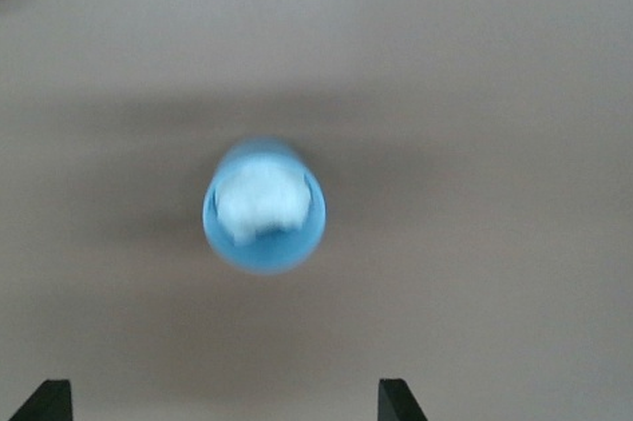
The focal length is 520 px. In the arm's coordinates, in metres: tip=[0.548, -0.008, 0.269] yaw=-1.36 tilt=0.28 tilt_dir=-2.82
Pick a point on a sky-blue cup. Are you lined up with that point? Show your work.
Sky-blue cup: pixel (275, 251)
Spot straight below the gripper: (234, 153)
Error right in the image ≈ 0.027 m
Error up in the image ≈ -0.059 m
Image right, in the arm's axes = (cos(yaw), sin(yaw)) = (cos(-1.36), sin(-1.36)) = (0.209, -0.978)
Image up, in the arm's axes = (-sin(yaw), cos(yaw)) = (0.978, 0.209)
Move = error right × image right + error up × image up = 0.027 × (0.209, -0.978) + (-0.059) × (0.978, 0.209) = (-0.052, -0.039) m
Goal = tip + move = (0.548, -0.008) + (-0.052, -0.039) = (0.496, -0.047) m
Distance to move = √((-0.052)² + (-0.039)²) = 0.065 m
Lined up (within 0.02 m)? 0.065 ≥ 0.02, so no
